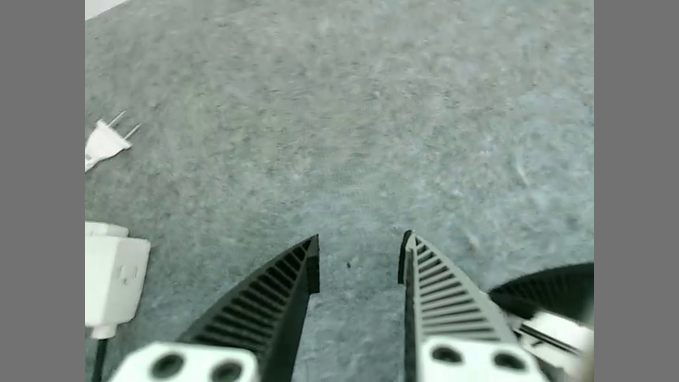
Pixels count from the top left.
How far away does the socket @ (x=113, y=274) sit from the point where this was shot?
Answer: 198 mm
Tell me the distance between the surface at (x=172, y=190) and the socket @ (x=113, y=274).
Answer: 60 mm
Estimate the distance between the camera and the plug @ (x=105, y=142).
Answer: 241 mm
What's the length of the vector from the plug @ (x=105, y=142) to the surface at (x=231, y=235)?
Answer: 109 mm
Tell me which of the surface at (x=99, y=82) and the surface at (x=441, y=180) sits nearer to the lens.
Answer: the surface at (x=441, y=180)
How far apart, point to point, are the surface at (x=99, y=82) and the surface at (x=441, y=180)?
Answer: 259 mm
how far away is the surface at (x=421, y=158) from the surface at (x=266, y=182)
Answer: 93 mm
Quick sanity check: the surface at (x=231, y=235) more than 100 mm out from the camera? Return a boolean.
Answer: true
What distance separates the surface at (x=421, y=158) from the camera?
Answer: 207 mm
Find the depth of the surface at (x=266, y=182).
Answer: 223 mm
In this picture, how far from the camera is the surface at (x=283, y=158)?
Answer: 225 mm
